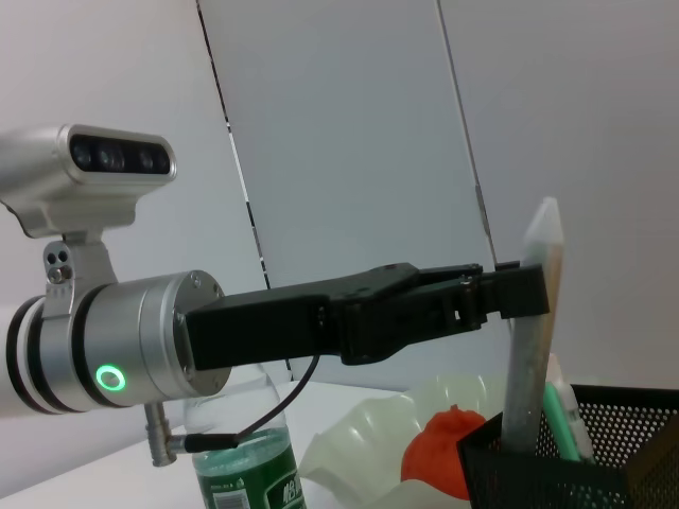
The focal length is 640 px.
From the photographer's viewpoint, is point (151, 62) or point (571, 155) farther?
point (151, 62)

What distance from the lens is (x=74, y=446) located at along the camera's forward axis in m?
0.777

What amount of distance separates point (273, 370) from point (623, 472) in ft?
2.434

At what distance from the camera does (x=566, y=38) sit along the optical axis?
0.502 meters

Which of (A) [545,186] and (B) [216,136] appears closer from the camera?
(A) [545,186]

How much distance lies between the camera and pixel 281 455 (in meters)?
0.387

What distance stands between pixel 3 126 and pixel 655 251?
0.699 meters

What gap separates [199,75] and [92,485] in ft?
1.761

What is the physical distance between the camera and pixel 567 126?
519mm

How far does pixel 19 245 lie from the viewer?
756 millimetres

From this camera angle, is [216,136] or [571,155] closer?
[571,155]

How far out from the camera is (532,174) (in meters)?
0.554

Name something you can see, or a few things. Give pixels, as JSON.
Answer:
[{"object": "pale translucent stick", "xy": [527, 330]}]

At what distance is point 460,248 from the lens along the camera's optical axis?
2.076 ft

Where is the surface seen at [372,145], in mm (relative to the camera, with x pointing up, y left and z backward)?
(120, -28, -694)

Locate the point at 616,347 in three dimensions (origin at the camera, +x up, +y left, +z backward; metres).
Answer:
(-0.075, -0.222, -0.533)

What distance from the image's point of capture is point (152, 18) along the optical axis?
85.9 centimetres

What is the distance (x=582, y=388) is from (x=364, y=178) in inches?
17.21
